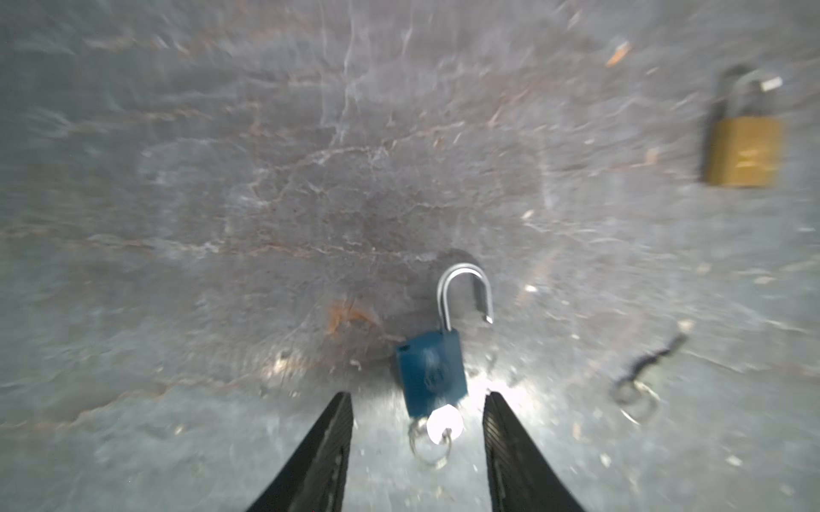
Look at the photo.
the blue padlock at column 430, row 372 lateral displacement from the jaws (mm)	7 right
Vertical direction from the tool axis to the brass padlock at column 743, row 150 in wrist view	up
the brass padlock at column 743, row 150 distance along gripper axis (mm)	52
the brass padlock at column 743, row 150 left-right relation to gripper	right
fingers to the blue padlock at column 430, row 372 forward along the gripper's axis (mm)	12
